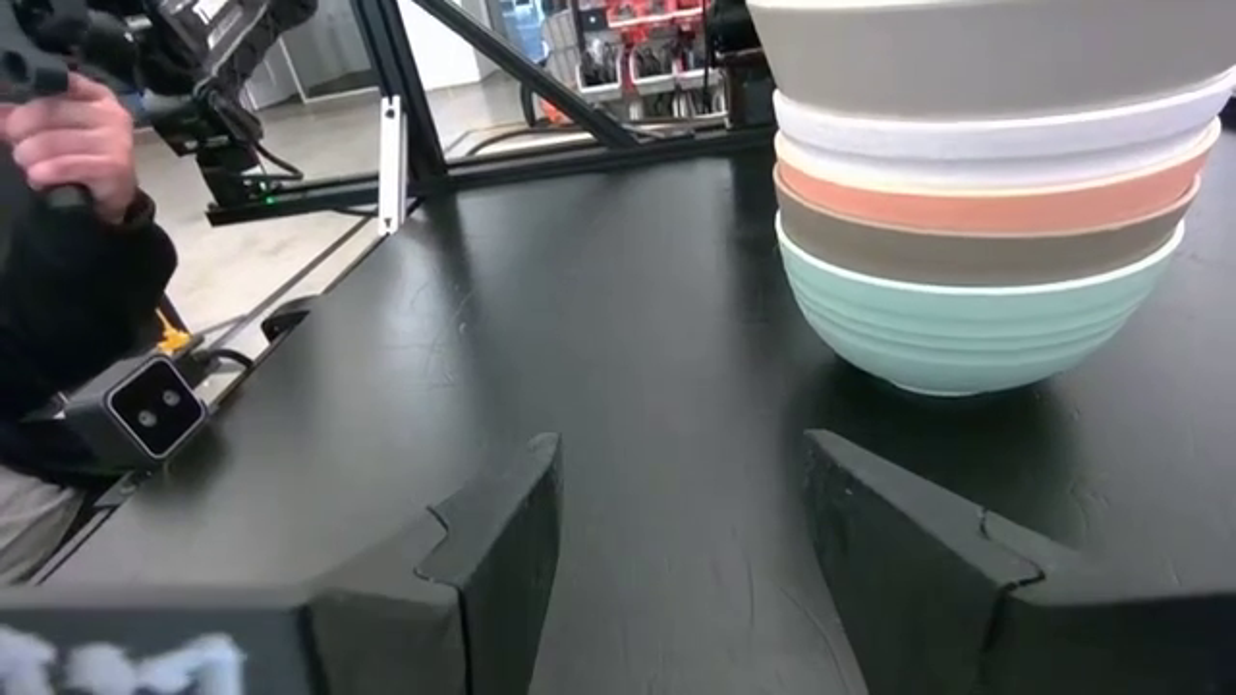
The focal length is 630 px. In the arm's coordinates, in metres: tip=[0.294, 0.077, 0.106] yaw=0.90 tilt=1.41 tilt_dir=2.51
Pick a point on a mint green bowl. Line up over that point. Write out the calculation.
Mint green bowl: at (976, 307)
Spot straight below the gripper: below the image
Error right in the image ~ 0.105 m
Error up in the image ~ 0.108 m
Image right, in the arm's axes = (cos(yaw), sin(yaw)) = (cos(0.90), sin(0.90)) = (0.622, 0.783)
Image up, in the arm's axes = (-sin(yaw), cos(yaw)) = (-0.783, 0.622)
Move = error right * image right + error up * image up = 0.105 * (0.622, 0.783) + 0.108 * (-0.783, 0.622) = (-0.019, 0.149) m
Goal = tip + move = (0.294, 0.077) + (-0.019, 0.149) = (0.275, 0.226) m
Distance to move = sqrt((-0.019)**2 + 0.149**2) = 0.150 m
Lined up already (within 0.02 m)? 0.150 >= 0.02, so no
